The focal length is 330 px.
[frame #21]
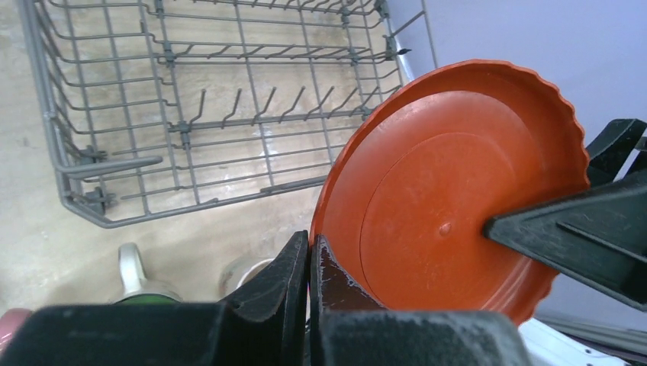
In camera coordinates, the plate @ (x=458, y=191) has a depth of 18.1 centimetres.
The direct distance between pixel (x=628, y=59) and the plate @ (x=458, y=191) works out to 47.6 centimetres.
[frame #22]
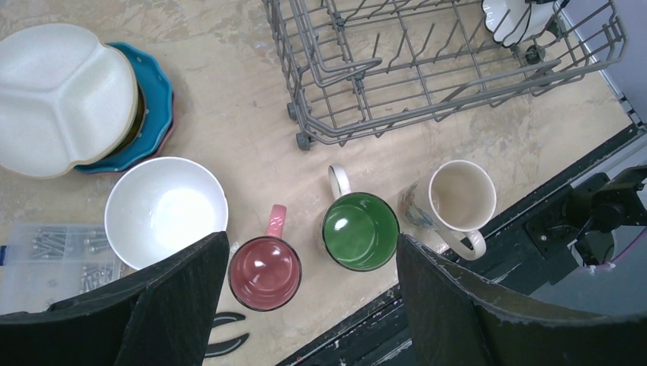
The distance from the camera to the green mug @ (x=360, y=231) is 48.1 centimetres.
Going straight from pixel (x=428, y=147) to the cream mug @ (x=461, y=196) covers 12.9 centimetres.
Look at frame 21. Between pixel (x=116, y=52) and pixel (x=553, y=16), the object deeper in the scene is pixel (x=553, y=16).
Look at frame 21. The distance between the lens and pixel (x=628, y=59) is 45.4 centimetres.
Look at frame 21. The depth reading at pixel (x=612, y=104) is 48.3 centimetres.
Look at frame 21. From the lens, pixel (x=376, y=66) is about 62.1 centimetres away.
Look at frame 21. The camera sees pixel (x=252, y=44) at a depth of 51.8 centimetres.
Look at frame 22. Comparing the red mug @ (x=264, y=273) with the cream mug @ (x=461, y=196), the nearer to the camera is the red mug.
